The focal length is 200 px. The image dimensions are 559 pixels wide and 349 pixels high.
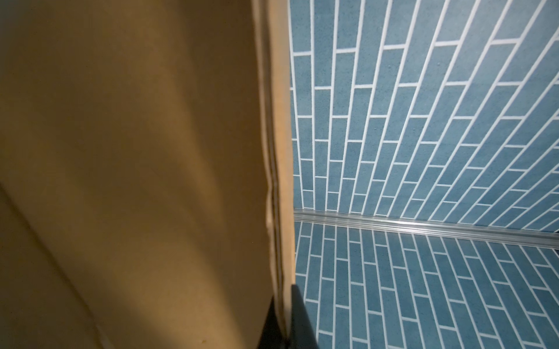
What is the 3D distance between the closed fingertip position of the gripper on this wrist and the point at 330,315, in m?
0.535

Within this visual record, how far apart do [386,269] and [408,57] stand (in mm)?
523

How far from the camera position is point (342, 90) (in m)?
0.421

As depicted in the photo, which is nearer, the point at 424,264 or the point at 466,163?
the point at 466,163

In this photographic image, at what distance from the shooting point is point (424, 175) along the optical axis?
0.528m

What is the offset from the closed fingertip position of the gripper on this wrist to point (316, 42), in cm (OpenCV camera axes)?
(6.2, -29.8, 27.7)

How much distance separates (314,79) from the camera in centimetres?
41.6

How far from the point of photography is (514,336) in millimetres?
468

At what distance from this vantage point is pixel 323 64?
39.3cm

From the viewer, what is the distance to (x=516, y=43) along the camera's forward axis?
31.7cm

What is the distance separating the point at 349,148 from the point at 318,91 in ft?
0.544

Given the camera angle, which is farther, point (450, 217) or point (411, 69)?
point (450, 217)

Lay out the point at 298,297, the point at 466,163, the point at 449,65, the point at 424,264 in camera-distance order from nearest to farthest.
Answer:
the point at 298,297 < the point at 449,65 < the point at 466,163 < the point at 424,264

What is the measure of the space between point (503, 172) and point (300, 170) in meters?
0.496

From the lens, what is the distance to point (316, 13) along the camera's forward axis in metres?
0.342

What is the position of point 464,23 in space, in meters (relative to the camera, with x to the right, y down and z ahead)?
(0.287, -0.239, 0.314)

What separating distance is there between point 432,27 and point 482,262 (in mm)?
632

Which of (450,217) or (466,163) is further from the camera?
(450,217)

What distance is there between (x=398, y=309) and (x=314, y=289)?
222 millimetres

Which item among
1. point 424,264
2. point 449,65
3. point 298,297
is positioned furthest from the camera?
point 424,264

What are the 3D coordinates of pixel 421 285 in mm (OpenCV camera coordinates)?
(389, 273, 558)

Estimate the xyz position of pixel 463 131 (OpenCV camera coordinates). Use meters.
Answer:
(0.388, -0.106, 0.428)

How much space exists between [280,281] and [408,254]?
70.1 cm

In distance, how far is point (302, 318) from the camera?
7.3cm

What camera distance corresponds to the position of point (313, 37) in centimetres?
36.6

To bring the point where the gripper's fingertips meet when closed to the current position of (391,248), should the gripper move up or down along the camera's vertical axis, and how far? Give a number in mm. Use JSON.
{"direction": "down", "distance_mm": 148}

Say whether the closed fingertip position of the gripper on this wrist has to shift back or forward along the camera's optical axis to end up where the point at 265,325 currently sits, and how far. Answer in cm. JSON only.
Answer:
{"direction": "back", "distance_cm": 2.5}
